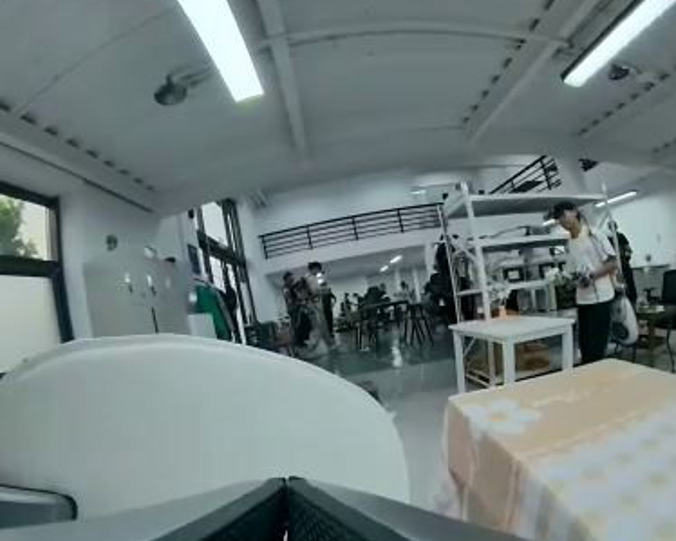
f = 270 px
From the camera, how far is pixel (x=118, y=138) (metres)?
Maybe 1.86 m.
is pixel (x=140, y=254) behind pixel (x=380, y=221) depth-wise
No
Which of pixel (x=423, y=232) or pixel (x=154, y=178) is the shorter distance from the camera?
pixel (x=154, y=178)
